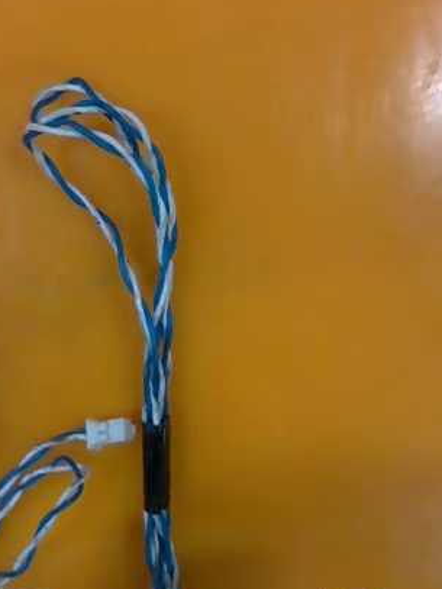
Looking through the camera, pixel (x=389, y=428) is about 12 cm away.
The z-distance from the camera to pixel (x=203, y=121) is 11 cm.
The z-distance from the camera to pixel (x=310, y=116) is 11 cm.
From the viewpoint of this photo, pixel (x=10, y=498) is 11 cm away.
